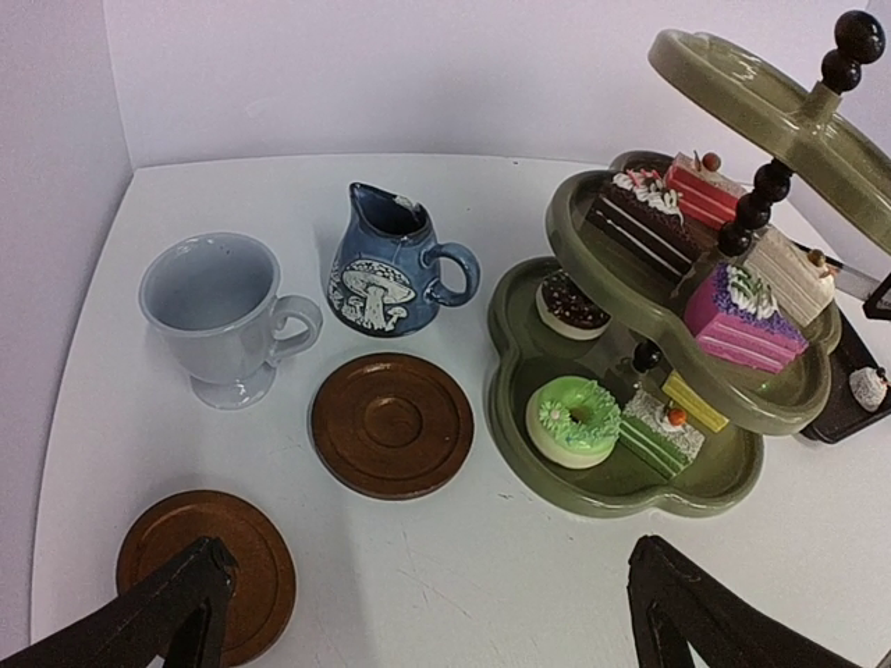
In a pixel editor, which arrow, left or right, would you hold to drag a marker placed on the green doughnut over to the white mug?
left
Nudging the white mug so it sits further from the image's vertical centre line means moving it which way, left or right?
left
To stretch a string straight from the camera to one object, which needs the longer string, the green doughnut or the pink cake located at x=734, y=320?
the green doughnut
Which direction should the pink cake be pushed, away from the camera or toward the camera, so it ends up the same distance from the lens as the green doughnut?
away from the camera
If the column index for the green doughnut were accidentally copied from the pink cake, would it be too large or too small, with columns numbered left to right?
too large
If someone looks at a mirrored copy of this photo, which side, left or right, should they search for the pink cake?
left
